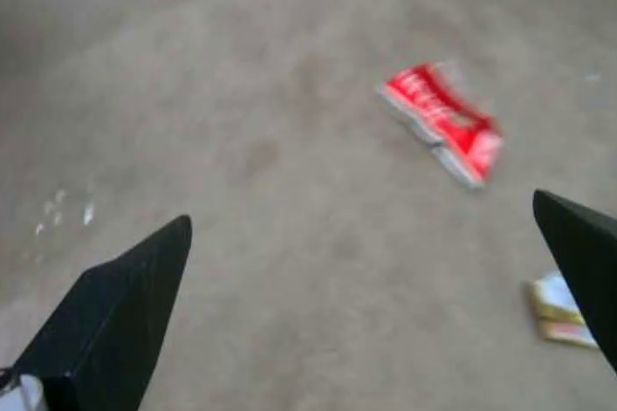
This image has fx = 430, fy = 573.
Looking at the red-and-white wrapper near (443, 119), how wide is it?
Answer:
7.3 centimetres
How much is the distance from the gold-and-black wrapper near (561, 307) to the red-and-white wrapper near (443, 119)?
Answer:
21.9 centimetres
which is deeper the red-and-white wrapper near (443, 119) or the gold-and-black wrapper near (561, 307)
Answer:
The red-and-white wrapper
